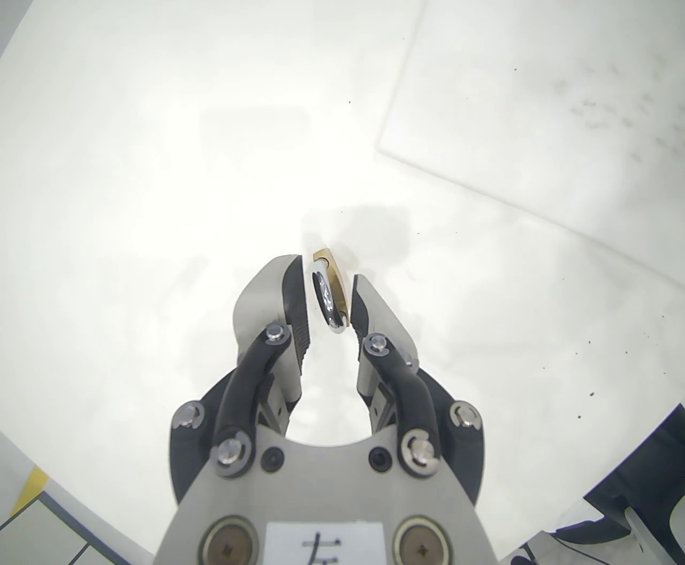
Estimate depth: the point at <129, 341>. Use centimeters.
About 18.5 cm from the camera.
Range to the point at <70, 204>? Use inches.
6.6 in.
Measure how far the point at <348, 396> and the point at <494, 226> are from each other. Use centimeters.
About 15.4 cm apart.
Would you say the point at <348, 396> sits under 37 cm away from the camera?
Yes.
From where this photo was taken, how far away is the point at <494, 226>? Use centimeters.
Roughly 16.1 cm from the viewpoint.
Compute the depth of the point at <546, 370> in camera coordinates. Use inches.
Depth: 7.1 in.
